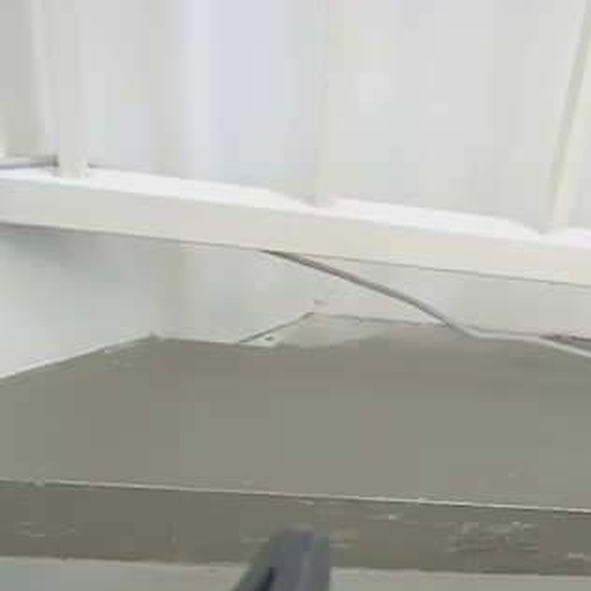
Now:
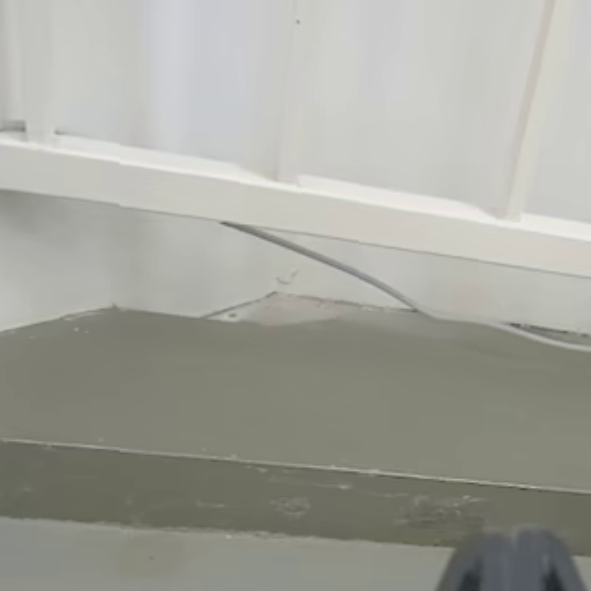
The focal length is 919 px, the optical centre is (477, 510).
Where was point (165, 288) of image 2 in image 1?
[202, 316]
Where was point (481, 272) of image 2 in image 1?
[521, 286]
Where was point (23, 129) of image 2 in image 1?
[56, 165]
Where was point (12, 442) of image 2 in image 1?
[55, 484]
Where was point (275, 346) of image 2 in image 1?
[315, 372]
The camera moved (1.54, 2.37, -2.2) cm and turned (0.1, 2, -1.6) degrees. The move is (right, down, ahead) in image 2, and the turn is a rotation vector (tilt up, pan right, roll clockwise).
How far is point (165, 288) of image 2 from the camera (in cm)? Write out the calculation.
Same point in image 1: (202, 316)
Lens distortion: small
Corrected for the turn = (202, 316) rotated by (-0.1, -2, 1.6) degrees = (172, 307)
Parallax in y = 307 − 288 = 19 px
Pixels from centre = 307 − 510 = -203 px
Depth = (focal length × move down − pixels from centre × move ahead) ÷ parallax = (919 × 2.37 − (-203) × (-2.2)) ÷ 19 = (2178.03 − 446.6) ÷ 19 = 1731.43 ÷ 19 = 91.1 cm
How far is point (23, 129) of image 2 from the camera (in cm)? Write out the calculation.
Same point in image 1: (56, 165)
Lens distortion: too large to triangulate
Depth by eye ≈ 69.6 cm
